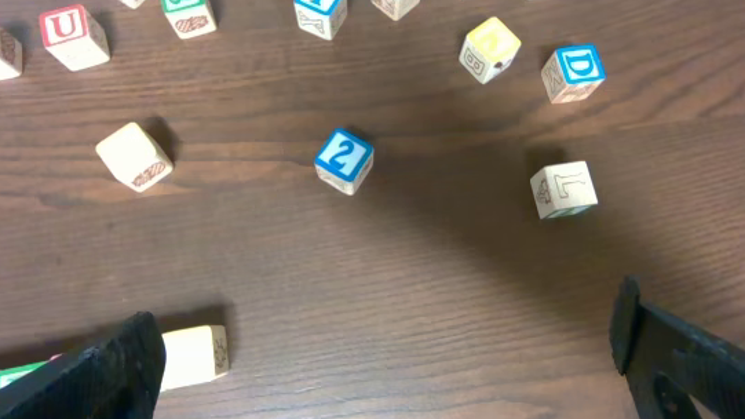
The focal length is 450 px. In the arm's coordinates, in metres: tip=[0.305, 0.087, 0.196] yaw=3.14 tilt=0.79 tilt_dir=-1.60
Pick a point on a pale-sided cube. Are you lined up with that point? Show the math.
Pale-sided cube: at (562, 186)
Spot straight below the gripper: (374, 353)
Error right in the picture ~ 0.122 m
Error up in the picture ~ 0.102 m
Picture right, in the arm's axes = (cos(yaw), sin(yaw)) = (cos(3.14), sin(3.14)) = (-1.000, 0.002)
Picture up, in the arm's axes = (-sin(yaw), cos(yaw)) = (-0.002, -1.000)
Move = error right * picture right + error up * picture up = 0.122 * (-1.000, 0.002) + 0.102 * (-0.002, -1.000) = (-0.122, -0.102) m
Target = tip + move = (0.305, 0.087) + (-0.122, -0.102) = (0.183, -0.015) m
Length of the move = sqrt((-0.122)**2 + (-0.102)**2) = 0.159 m
Lined up (within 0.02 m)? 0.159 >= 0.02, so no
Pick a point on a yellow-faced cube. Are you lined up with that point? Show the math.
Yellow-faced cube: at (492, 44)
Spot straight below the gripper: (374, 353)
Error right in the picture ~ 0.084 m
Error up in the picture ~ 0.210 m
Picture right, in the arm's axes = (cos(yaw), sin(yaw)) = (cos(3.14), sin(3.14)) = (-1.000, 0.002)
Picture up, in the arm's axes = (-sin(yaw), cos(yaw)) = (-0.002, -1.000)
Move = error right * picture right + error up * picture up = 0.084 * (-1.000, 0.002) + 0.210 * (-0.002, -1.000) = (-0.084, -0.210) m
Target = tip + move = (0.305, 0.087) + (-0.084, -0.210) = (0.221, -0.123) m
Length of the move = sqrt((-0.084)**2 + (-0.210)**2) = 0.226 m
Lined up (within 0.02 m)? 0.226 >= 0.02, so no
